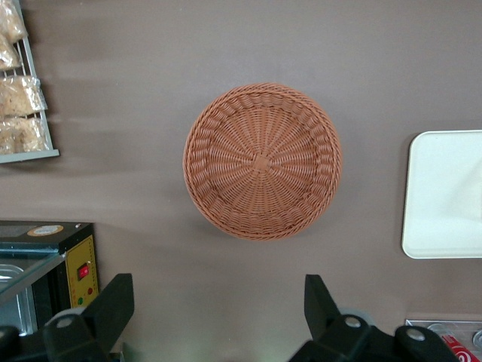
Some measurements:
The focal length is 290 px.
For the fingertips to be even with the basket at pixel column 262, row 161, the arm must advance 42.9 cm.
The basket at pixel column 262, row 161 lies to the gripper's right.
